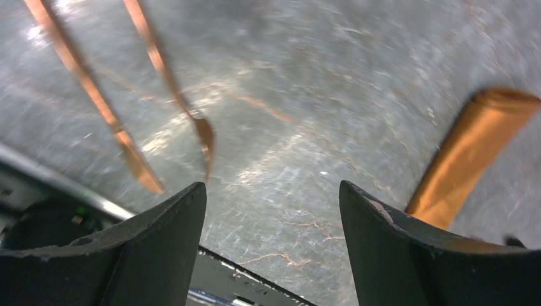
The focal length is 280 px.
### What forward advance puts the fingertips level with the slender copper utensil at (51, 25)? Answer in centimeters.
8.5

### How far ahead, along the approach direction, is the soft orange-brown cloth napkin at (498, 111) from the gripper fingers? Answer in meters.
0.130

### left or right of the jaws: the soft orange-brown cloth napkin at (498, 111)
right

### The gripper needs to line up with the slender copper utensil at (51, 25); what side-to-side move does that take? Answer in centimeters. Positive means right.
-13.2

